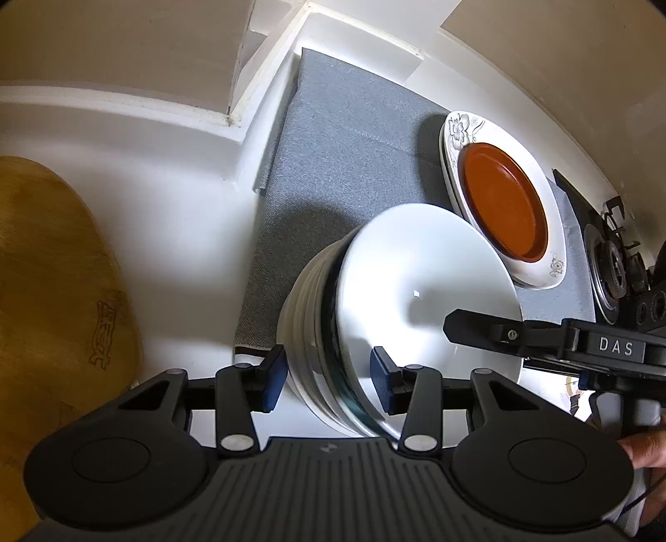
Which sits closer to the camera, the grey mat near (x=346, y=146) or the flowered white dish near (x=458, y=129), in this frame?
the grey mat
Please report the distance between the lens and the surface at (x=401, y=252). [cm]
roughly 17.1 cm
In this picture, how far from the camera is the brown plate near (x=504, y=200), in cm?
roughly 32.7 cm
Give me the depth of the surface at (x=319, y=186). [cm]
roughly 24.0 cm
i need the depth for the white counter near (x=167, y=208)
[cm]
roughly 19.6 cm
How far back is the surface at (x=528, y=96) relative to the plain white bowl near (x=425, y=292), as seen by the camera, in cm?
roughly 23.6 cm
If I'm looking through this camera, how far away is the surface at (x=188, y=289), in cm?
roughly 19.0 cm
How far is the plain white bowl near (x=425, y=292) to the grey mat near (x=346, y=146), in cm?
roughly 15.4 cm
